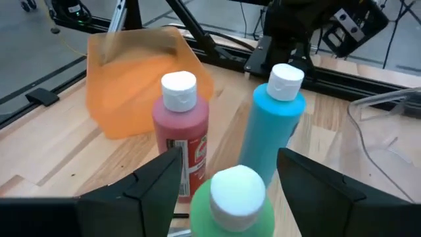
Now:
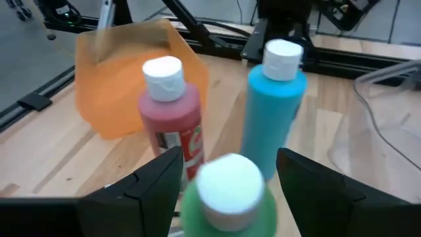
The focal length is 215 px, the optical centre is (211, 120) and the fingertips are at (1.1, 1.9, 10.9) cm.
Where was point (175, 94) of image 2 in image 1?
[188, 106]
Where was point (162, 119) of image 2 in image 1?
[173, 127]
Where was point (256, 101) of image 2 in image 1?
[260, 117]
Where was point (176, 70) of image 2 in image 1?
[191, 85]
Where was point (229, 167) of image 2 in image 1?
[237, 176]
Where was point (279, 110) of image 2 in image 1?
[280, 127]
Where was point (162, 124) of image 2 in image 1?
[173, 132]
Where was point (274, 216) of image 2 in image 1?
[272, 221]
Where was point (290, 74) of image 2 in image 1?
[291, 95]
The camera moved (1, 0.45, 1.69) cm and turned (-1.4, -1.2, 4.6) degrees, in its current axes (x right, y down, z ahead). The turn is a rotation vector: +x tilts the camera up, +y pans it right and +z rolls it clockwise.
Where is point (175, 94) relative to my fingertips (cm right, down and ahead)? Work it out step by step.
In image 1: (188, 106)
Lens distortion: small
Without the rotation = (188, 106) rotated by (1.4, 1.2, -4.6) degrees = (191, 102)
Shift in x = 191 - 175 = 16 px
Pixels from centre = 191 - 211 = -20 px
Depth = (focal length × move right - pixels from centre × move ahead) / shift = (215 × 1 - (-20) × 1.69) / 16 = (215 - (-33.8)) / 16 = 248.8 / 16 = 15.6 cm
Right of the camera = (x - centre x) × depth / focal length = (175 - 211) × 15.6 / 215 = -2.6 cm
Down from the camera = (y - centre y) × depth / focal length = (94 - 120) × 15.6 / 215 = -1.9 cm
Offset = (right, down, depth) - fingertips = (-2.6, -1.9, 15.6) - (1.1, 1.9, 10.9) = (-3.7, -3.8, 4.7) cm
If I closed now, would that point be between the fingertips? no
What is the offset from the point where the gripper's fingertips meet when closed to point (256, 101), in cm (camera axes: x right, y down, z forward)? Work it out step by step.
In image 1: (260, 117)
Lens distortion: small
Without the rotation = (260, 117) rotated by (1.4, 1.2, -4.6) degrees = (264, 108)
Shift in x = 264 - 256 = 8 px, too small to triangulate
Depth by eye ≈ 18.3 cm
Right of the camera = (x - centre x) × depth / focal length = (256 - 211) × 18.3 / 215 = 3.8 cm
Down from the camera = (y - centre y) × depth / focal length = (101 - 120) × 18.3 / 215 = -1.6 cm
Offset = (right, down, depth) - fingertips = (3.8, -1.6, 18.3) - (1.1, 1.9, 10.9) = (2.7, -3.5, 7.4) cm
If I closed now, would that point be between the fingertips? no
